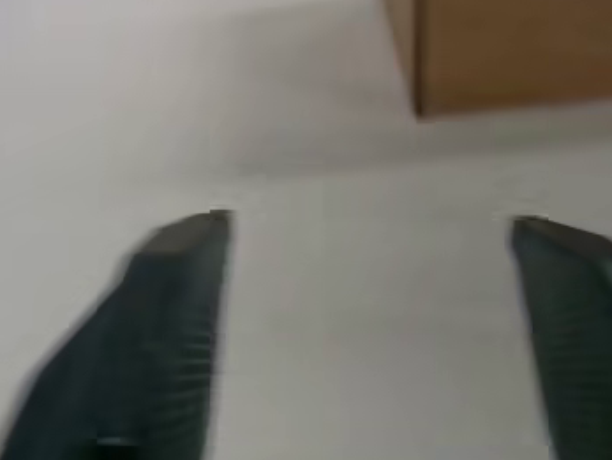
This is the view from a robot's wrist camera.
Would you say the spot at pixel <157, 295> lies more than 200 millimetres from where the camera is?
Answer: No
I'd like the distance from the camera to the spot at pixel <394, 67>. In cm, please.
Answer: It's roughly 23.2 centimetres from the lens.
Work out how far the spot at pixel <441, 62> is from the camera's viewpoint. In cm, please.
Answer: Approximately 19.8 centimetres.
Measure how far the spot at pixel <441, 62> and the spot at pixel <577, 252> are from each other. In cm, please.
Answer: Close to 12.9 centimetres.
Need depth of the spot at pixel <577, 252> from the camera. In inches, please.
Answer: Around 3.1 inches.
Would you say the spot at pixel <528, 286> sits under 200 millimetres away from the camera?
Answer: Yes
